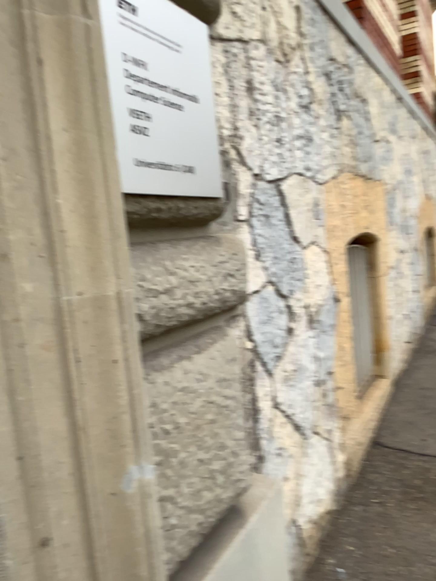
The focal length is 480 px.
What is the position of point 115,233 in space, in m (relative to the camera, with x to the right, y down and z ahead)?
(-0.15, -0.08, 0.73)

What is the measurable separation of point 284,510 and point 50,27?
5.10ft

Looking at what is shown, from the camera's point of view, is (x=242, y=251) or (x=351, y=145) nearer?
(x=242, y=251)

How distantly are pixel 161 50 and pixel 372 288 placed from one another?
103 inches

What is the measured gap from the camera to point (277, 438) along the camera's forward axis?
5.50ft

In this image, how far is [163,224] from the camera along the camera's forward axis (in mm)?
1115

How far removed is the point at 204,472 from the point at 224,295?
42cm

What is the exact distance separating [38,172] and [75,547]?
553mm

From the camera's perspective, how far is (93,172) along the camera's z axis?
71 cm

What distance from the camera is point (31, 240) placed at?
2.19 feet

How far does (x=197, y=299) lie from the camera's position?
43.3 inches

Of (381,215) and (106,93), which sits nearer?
(106,93)

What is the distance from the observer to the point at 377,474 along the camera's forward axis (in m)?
2.50

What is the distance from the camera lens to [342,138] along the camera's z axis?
100 inches

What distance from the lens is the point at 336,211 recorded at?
7.90 ft

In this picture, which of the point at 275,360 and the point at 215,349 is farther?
the point at 275,360

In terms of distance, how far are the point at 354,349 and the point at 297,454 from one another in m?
0.93

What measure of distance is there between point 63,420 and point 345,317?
196 centimetres

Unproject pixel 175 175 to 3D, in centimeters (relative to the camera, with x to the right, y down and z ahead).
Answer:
(-9, -23, 102)

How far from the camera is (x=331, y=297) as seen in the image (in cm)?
231

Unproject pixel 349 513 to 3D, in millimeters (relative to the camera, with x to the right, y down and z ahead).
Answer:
(606, 1045, 2188)

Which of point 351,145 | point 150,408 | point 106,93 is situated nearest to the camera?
point 106,93

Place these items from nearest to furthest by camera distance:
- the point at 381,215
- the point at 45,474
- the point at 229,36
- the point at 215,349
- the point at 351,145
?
the point at 45,474, the point at 215,349, the point at 229,36, the point at 351,145, the point at 381,215
